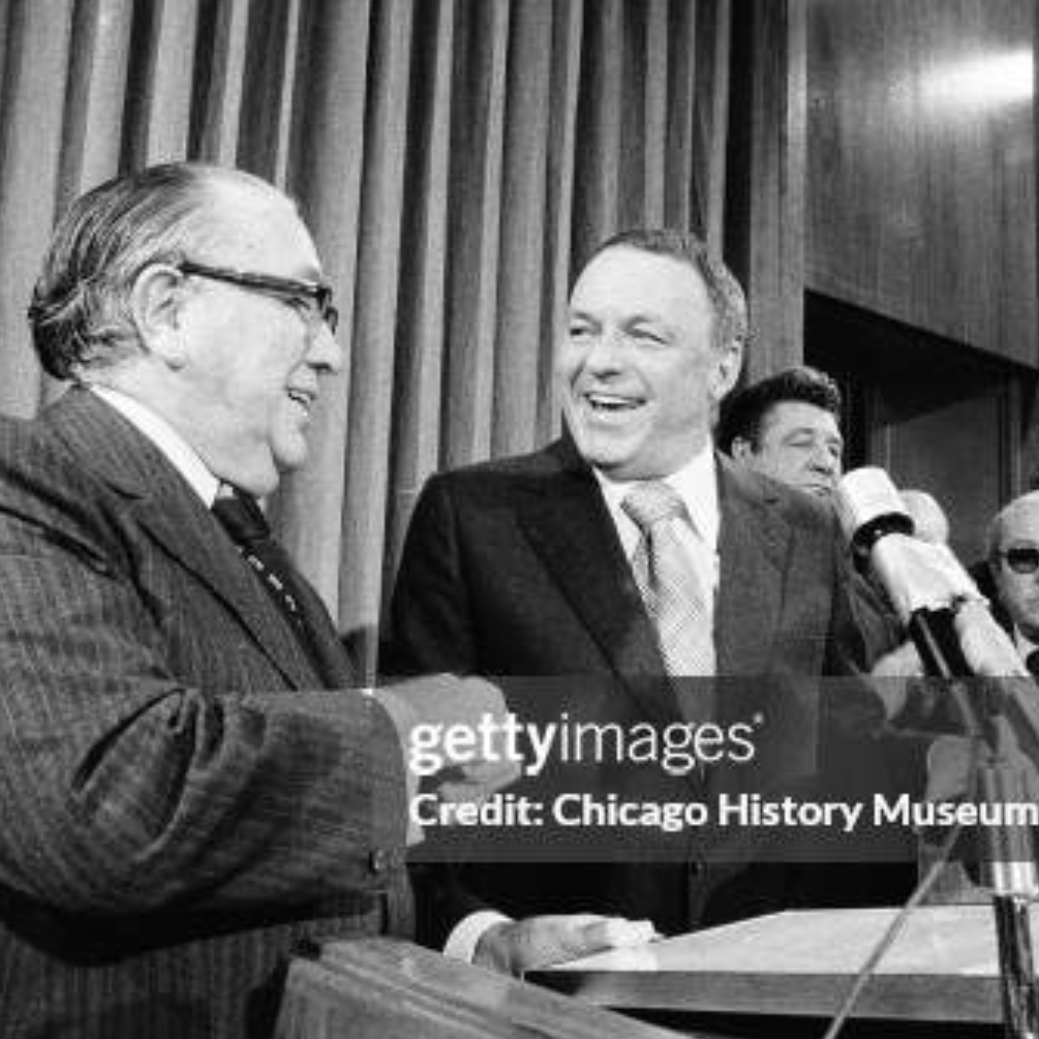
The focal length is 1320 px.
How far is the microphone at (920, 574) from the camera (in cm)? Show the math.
Edge pixels: (856, 469), (985, 679)
True span across the line of sight ≈ 14.5 cm
Span in the image = √((985 - 856)² + (679 - 469)²) = 246 px
Depth = focal length × true span / span in the image = 1320 × 14.5 / 246 = 77.8 cm
